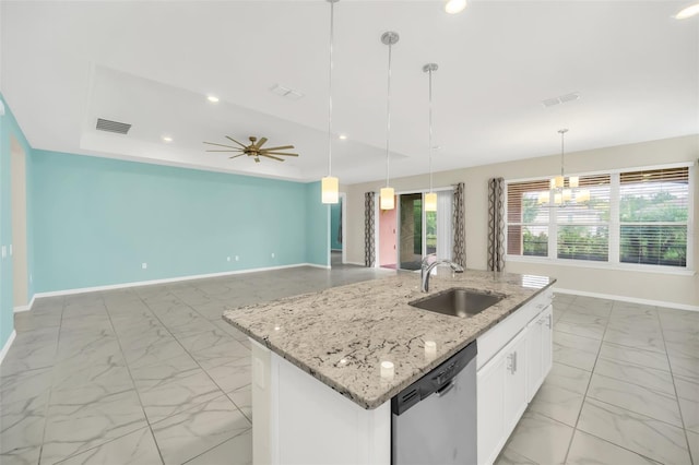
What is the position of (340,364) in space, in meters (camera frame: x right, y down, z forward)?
(-0.03, 0.45, 0.97)

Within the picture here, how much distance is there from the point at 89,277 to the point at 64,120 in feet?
10.3

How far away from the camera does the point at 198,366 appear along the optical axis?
102 inches

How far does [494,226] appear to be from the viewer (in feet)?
20.0

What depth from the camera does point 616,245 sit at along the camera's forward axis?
4.93 m

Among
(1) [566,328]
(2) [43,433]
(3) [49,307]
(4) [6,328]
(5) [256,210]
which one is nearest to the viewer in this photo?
(2) [43,433]

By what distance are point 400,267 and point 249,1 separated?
7449mm

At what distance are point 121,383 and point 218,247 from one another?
494 centimetres

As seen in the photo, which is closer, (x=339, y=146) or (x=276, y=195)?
(x=339, y=146)

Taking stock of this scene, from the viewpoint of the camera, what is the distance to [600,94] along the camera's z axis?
292 cm

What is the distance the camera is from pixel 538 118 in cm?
357

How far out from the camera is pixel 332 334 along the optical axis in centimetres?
124

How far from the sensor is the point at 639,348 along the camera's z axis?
116 inches

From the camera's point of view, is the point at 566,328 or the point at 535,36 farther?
the point at 566,328

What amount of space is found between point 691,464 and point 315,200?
26.0 feet

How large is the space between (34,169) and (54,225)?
955mm

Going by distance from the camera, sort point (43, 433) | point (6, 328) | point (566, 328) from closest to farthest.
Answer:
point (43, 433) → point (6, 328) → point (566, 328)

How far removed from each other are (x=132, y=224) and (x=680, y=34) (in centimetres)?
776

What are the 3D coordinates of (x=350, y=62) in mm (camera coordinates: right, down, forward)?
(5, -1414, 2385)

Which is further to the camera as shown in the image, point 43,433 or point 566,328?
point 566,328

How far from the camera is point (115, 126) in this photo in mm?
4398

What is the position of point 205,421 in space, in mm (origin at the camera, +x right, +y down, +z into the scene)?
(-947, 1249, 1888)

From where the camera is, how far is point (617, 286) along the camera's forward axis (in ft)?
15.9
